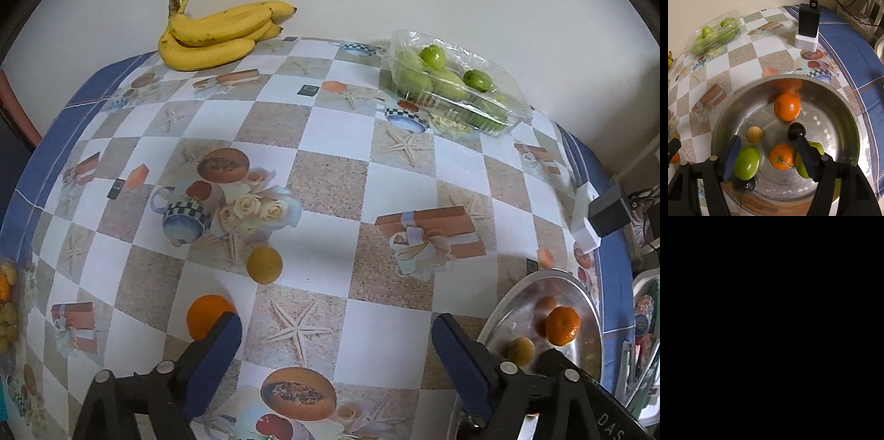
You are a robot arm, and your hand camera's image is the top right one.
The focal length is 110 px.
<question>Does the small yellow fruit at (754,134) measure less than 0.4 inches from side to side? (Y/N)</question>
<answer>N</answer>
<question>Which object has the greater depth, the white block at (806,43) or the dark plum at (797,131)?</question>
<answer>white block</answer>
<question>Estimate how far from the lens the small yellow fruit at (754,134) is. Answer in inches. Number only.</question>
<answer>6.0</answer>
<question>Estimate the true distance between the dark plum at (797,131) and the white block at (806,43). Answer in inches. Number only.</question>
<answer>6.8</answer>
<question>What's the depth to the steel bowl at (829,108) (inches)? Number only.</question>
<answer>5.9</answer>
